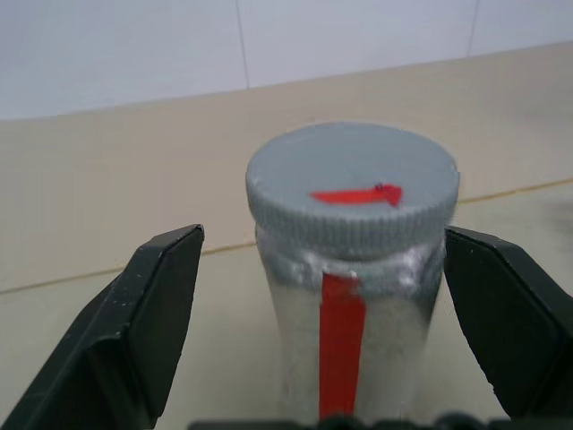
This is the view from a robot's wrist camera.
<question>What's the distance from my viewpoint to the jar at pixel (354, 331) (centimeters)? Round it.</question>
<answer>About 7 cm.</answer>
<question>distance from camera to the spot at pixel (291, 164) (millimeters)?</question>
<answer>About 74 mm.</answer>
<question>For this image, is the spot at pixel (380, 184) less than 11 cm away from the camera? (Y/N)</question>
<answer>Y.</answer>
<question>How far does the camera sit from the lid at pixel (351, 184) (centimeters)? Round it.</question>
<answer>About 7 cm.</answer>
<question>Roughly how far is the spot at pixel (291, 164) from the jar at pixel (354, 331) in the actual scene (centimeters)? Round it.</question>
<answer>About 4 cm.</answer>
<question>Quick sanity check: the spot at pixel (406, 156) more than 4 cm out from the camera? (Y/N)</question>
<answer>Y.</answer>
